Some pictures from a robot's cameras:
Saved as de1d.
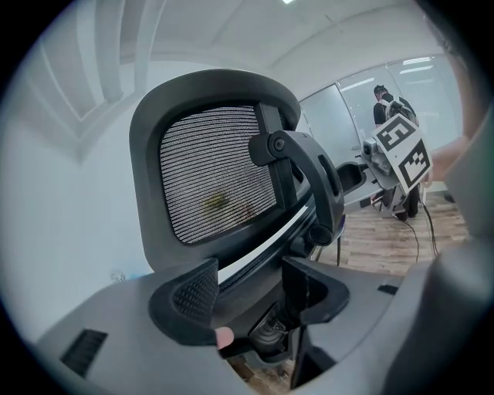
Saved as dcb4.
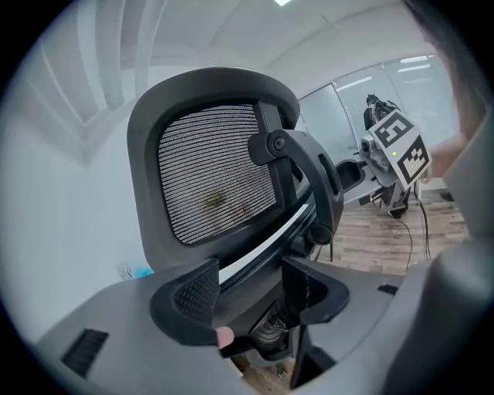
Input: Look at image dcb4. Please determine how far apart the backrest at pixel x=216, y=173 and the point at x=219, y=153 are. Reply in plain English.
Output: Just about 20 mm.
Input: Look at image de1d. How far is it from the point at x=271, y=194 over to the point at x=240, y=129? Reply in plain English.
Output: Estimated: 73 mm.
